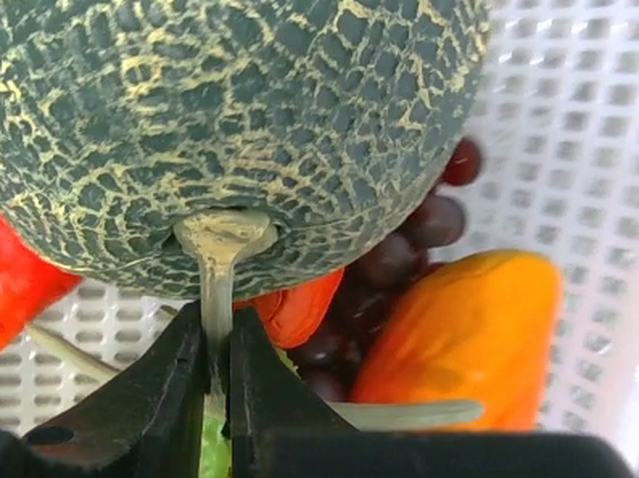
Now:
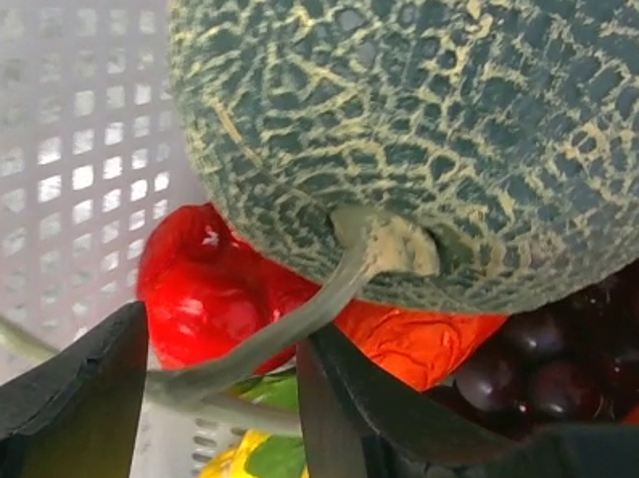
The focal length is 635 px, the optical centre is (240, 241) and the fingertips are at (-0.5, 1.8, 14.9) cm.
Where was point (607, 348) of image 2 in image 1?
[348, 302]
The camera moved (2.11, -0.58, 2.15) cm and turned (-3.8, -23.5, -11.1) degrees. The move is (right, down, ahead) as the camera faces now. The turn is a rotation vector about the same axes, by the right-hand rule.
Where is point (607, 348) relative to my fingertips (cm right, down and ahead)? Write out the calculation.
Match in image 1: (348, 302)
Lens distortion: small, but the shift is too small to rely on once the turn is undone
Estimated depth ~ 18.2 cm
Right of the camera = (x - centre x) * depth / focal length = (607 - 240) * 18.2 / 635 = 10.5 cm
Down from the camera = (y - centre y) * depth / focal length = (348 - 241) * 18.2 / 635 = 3.1 cm
Offset = (right, down, depth) - fingertips = (10.5, 3.1, 18.2) - (-0.5, 1.8, 14.9) = (11.0, 1.3, 3.3) cm
Would the fingertips close on that exact spot? no
